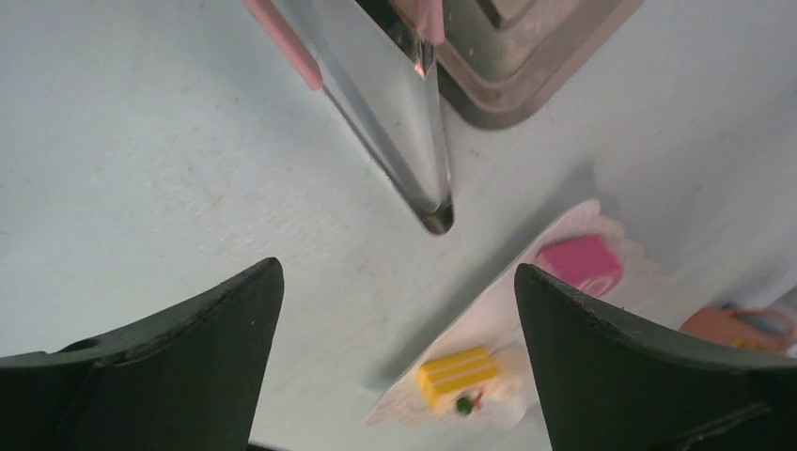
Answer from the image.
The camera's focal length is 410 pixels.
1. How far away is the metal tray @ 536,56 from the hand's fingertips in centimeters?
14.0 centimetres
